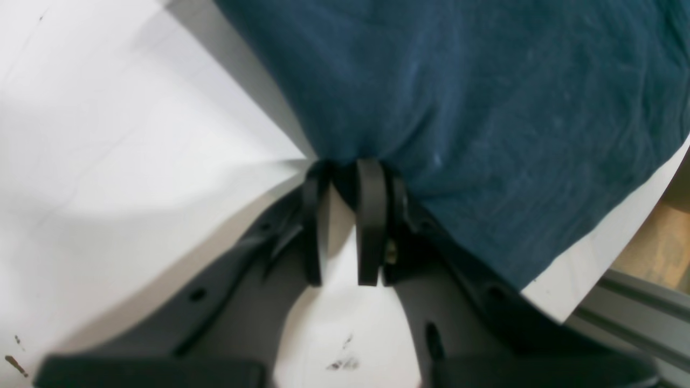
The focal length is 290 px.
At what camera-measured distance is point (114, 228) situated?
101 mm

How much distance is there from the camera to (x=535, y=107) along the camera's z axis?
0.139 m

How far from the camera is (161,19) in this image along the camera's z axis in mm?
93

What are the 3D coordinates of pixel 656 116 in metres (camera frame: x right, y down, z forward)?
(0.187, -0.049, 0.176)

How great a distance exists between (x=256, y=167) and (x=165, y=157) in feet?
0.099

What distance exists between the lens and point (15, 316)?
0.323 feet

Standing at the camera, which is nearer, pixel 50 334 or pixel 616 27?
pixel 50 334

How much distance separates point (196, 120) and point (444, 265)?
0.093 metres

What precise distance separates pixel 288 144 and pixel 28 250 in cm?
9.4

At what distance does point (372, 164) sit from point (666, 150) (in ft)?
0.695

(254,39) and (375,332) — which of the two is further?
(375,332)

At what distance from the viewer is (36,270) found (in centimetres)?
9.7

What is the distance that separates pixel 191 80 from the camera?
0.099 metres

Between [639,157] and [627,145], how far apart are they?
0.015 metres

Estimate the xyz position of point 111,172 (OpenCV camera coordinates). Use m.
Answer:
(-0.081, -0.008, 0.098)

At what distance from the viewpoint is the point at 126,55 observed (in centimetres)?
9.3

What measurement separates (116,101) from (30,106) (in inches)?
0.94

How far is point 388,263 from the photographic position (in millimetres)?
98

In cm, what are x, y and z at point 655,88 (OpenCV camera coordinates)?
(18.3, -6.5, 17.2)

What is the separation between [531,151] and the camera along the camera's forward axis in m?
0.140

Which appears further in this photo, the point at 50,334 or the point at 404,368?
the point at 404,368
